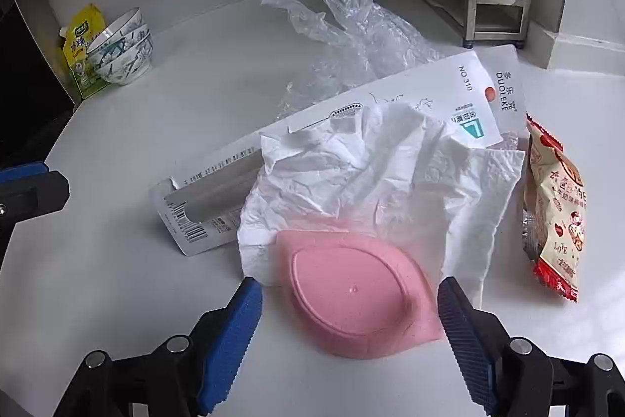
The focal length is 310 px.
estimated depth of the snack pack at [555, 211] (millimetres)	136
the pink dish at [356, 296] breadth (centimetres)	6.4
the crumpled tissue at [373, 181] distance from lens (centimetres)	14.5
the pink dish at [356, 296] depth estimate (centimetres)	13.3
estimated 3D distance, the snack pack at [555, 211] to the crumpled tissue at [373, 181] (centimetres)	9.9
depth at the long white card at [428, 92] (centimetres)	14.4
